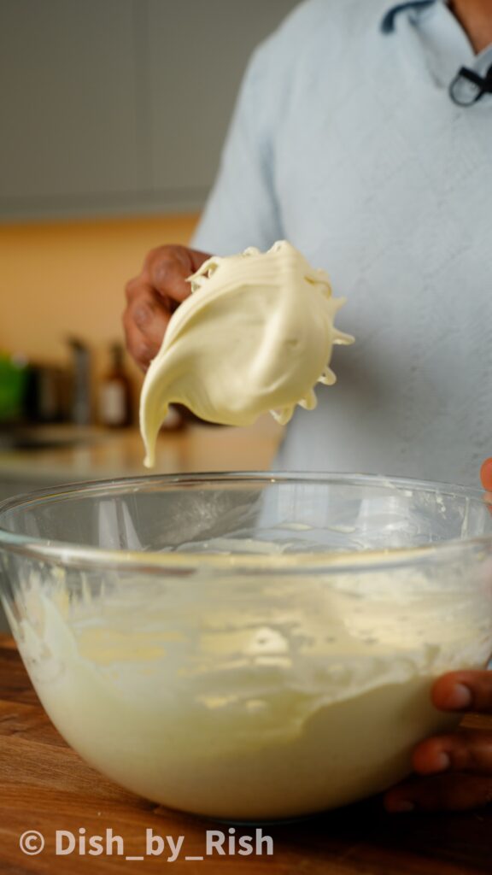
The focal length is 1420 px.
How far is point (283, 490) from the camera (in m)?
0.794
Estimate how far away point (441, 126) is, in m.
0.988
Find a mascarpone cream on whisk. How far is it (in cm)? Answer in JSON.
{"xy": [245, 342], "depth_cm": 73.5}
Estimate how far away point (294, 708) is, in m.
0.634
